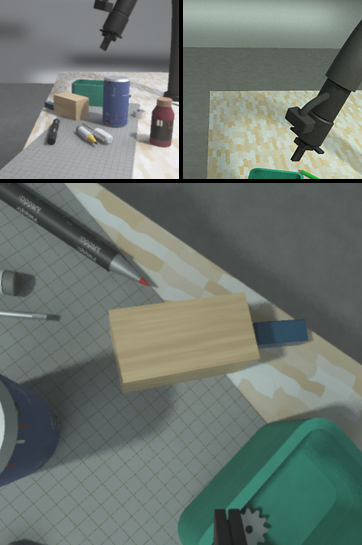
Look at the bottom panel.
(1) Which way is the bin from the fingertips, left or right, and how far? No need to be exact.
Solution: Right 8 centimeters.
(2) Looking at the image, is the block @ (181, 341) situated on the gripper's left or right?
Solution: Left.
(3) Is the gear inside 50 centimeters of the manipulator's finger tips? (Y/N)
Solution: Y.
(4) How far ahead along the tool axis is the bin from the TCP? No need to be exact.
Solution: 17 centimeters.
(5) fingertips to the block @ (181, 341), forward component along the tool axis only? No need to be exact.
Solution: 16 centimeters.
